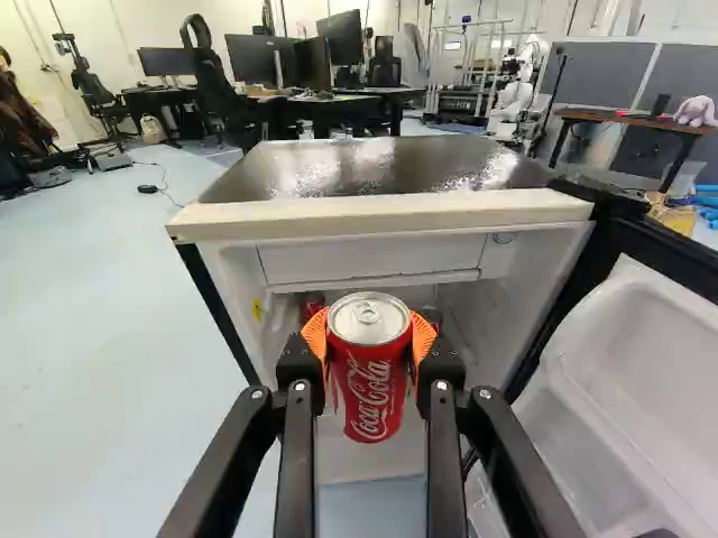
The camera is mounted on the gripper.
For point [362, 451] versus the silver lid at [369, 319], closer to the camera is the silver lid at [369, 319].
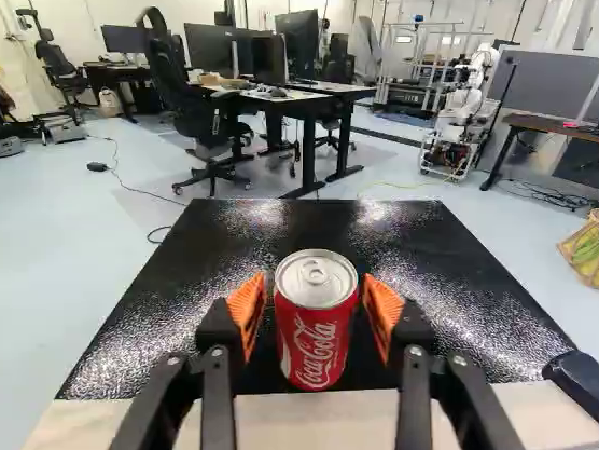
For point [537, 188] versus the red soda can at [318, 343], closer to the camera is the red soda can at [318, 343].
